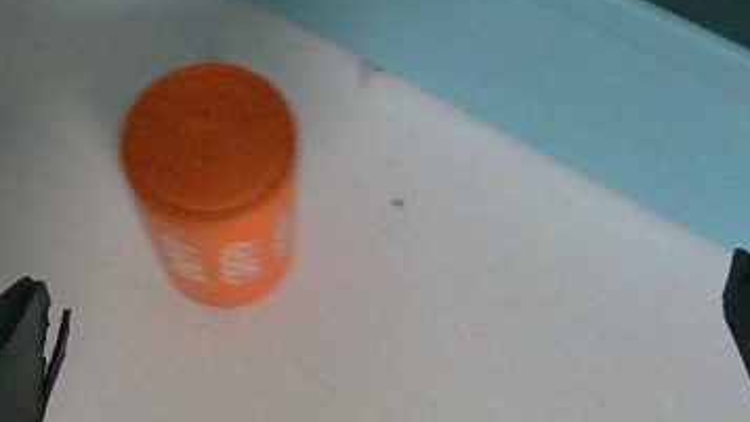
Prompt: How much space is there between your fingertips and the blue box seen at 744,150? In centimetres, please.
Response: Looks like 17.2 centimetres.

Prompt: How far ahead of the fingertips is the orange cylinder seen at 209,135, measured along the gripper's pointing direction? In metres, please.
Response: Roughly 0.101 metres.

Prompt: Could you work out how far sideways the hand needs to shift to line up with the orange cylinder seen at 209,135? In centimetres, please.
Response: About 2.8 centimetres left.

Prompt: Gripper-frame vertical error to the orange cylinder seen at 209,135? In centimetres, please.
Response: Go 4.4 centimetres down.

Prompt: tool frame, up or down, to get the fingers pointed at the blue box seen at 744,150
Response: Move down.

